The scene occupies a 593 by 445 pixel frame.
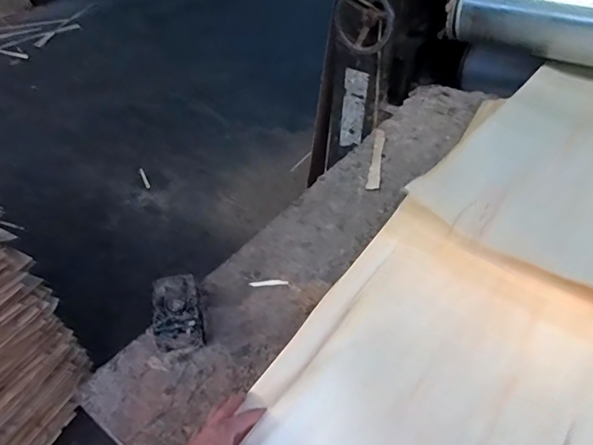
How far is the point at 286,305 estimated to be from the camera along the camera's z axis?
743 millimetres

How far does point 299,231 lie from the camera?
0.87 m

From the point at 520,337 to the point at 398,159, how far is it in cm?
50.9

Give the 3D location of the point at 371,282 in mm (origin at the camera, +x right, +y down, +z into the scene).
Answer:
(116, 93, 695)

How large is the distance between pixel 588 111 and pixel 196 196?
64.71 inches

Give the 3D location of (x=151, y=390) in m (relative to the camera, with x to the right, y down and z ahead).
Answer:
(-0.211, 0.245, 0.638)

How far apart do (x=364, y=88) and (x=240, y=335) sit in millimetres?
836

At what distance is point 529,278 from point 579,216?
0.557 ft

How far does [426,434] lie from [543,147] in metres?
0.61

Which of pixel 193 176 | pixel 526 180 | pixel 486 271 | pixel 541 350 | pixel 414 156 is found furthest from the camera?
pixel 193 176

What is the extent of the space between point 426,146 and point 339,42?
395 millimetres

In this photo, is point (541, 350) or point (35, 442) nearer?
point (541, 350)

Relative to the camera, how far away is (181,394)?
0.64 m

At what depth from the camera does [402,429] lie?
52.9cm

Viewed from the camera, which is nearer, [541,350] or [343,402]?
[343,402]

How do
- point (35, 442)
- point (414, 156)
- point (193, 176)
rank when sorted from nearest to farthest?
1. point (414, 156)
2. point (35, 442)
3. point (193, 176)

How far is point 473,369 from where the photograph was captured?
59.8 centimetres

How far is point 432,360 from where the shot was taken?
0.60m

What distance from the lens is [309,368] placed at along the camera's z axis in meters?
0.58

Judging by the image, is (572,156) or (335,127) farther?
(335,127)

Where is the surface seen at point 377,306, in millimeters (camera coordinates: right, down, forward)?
(119, 124, 657)

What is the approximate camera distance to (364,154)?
105.4 cm

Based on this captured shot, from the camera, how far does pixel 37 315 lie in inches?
42.89
